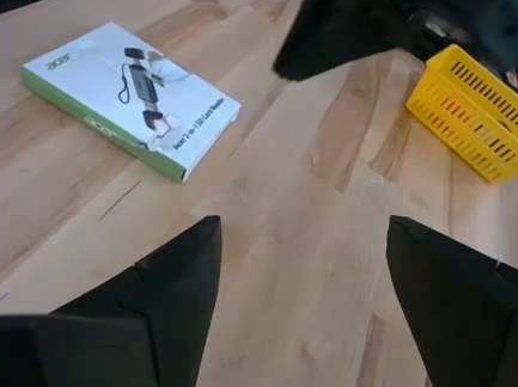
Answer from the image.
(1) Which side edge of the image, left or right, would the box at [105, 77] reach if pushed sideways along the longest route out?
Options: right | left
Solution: right
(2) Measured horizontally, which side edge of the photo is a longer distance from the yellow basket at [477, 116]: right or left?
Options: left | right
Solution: left
